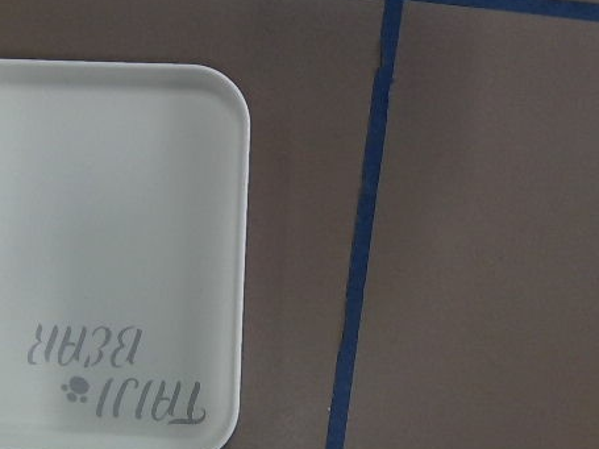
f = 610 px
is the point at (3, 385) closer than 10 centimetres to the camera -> no
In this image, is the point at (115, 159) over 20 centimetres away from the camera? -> yes
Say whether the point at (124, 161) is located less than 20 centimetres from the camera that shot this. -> no
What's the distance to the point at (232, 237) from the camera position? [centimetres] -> 34
